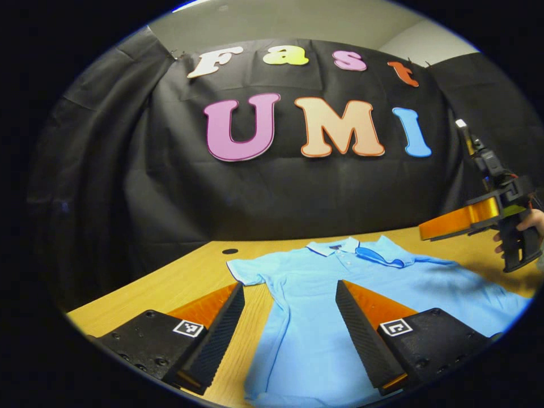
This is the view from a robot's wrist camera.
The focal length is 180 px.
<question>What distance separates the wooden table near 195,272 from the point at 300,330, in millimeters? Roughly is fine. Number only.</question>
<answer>288</answer>
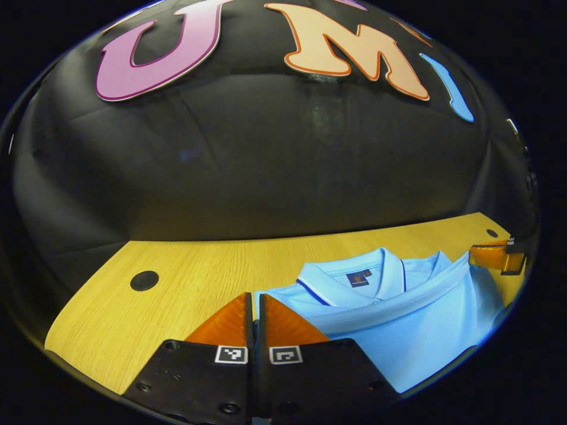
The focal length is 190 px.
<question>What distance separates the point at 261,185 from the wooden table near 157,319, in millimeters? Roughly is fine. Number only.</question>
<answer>269</answer>
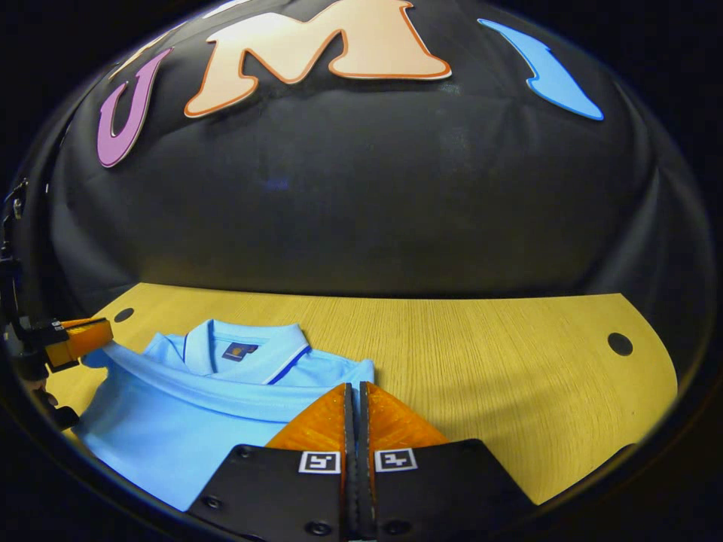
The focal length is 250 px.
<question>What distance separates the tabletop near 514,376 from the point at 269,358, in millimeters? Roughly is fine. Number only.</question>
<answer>265</answer>
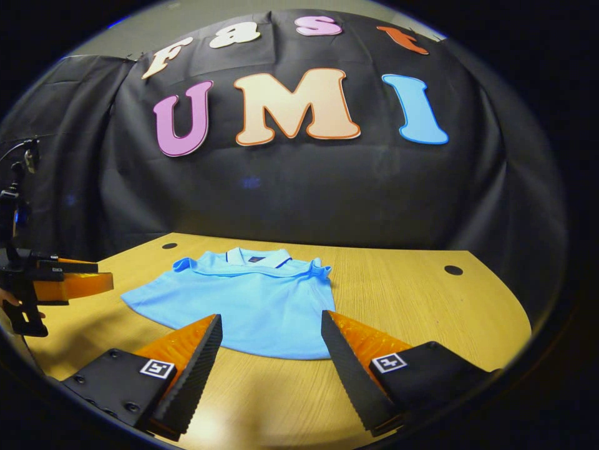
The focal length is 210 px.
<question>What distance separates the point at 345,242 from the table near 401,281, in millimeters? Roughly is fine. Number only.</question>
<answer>246</answer>
